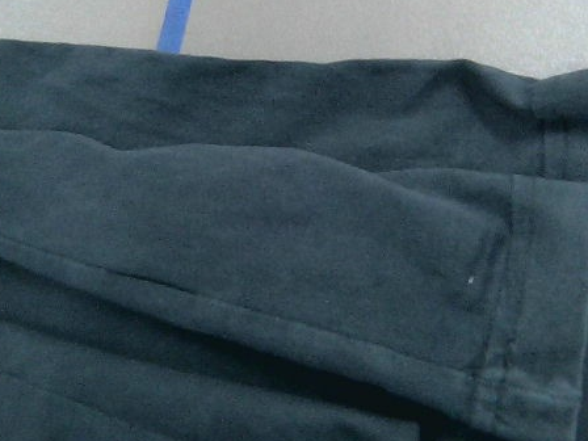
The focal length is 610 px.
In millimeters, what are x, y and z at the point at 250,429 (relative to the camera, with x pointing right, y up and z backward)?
(-12, -58, -170)

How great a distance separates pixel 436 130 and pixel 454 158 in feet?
0.04

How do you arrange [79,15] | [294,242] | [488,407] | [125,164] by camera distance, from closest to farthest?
[488,407] < [294,242] < [125,164] < [79,15]

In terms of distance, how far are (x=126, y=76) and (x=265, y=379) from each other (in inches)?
4.80

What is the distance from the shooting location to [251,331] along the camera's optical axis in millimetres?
173

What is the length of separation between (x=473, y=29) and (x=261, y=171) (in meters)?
0.09

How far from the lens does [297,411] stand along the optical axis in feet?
0.56

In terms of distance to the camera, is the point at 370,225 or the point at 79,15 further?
the point at 79,15

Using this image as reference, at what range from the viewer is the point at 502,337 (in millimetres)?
161

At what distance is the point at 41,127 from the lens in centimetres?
22.3

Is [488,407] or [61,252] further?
[61,252]

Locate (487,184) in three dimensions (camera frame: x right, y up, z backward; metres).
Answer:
(0.055, 0.010, -0.175)

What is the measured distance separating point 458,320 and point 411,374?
0.02m

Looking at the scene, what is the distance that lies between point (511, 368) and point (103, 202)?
13.0cm

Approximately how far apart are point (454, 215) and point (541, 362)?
0.04m

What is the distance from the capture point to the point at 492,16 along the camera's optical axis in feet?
0.70

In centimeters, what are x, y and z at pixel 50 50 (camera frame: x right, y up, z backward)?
(-9.5, 6.7, -23.3)

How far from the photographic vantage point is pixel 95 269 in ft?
0.61

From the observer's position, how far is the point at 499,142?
19.3 centimetres

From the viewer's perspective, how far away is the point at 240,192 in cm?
18.5

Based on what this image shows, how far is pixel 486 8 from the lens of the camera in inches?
8.47

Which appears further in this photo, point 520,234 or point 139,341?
point 139,341

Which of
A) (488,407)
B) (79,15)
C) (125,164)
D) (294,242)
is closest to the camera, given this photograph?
(488,407)
